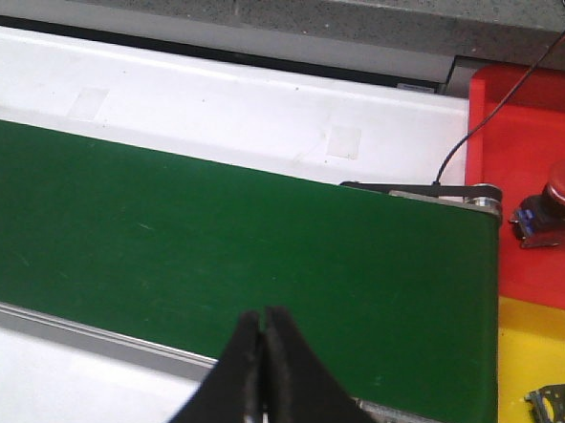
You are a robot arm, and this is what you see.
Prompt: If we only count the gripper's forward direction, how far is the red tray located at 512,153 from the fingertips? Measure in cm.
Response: 34.6 cm.

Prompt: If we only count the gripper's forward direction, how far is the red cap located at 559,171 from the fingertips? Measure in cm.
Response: 23.8 cm.

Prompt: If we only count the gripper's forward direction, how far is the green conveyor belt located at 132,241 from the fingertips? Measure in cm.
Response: 20.9 cm.

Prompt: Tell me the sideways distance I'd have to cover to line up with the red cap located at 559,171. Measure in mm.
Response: It's 213 mm to the right.

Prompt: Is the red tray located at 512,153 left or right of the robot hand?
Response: Pretty sure it's right.

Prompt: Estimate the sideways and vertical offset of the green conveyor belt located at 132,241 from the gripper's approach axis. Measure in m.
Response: It's 0.095 m to the left and 0.062 m down.

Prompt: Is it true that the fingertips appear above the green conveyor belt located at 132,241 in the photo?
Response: No.

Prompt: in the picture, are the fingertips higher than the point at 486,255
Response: No.

